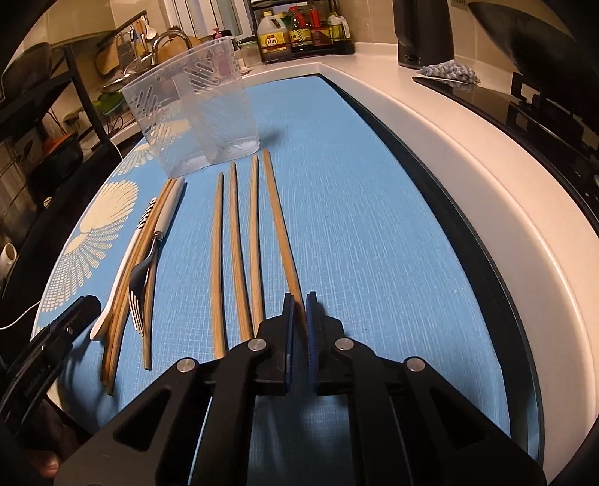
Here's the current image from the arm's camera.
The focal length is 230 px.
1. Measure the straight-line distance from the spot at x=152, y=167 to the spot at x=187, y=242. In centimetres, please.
Just about 26.1 centimetres.
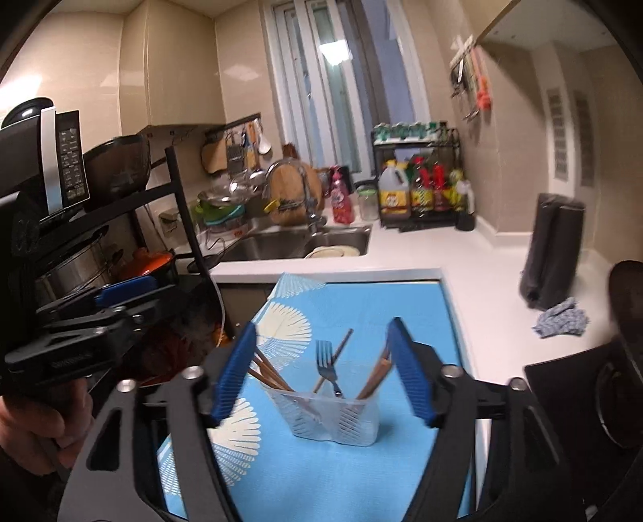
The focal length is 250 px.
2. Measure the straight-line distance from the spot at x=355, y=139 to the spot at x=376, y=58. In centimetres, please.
Just about 49.6 centimetres.
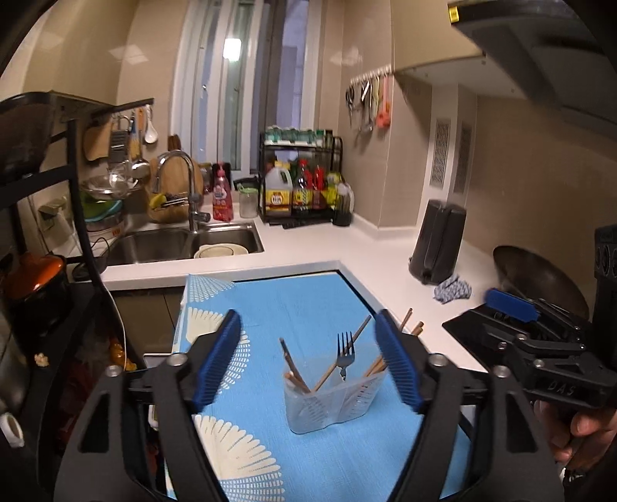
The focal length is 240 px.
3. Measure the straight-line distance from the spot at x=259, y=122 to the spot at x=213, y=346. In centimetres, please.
Just about 129.4 centimetres.
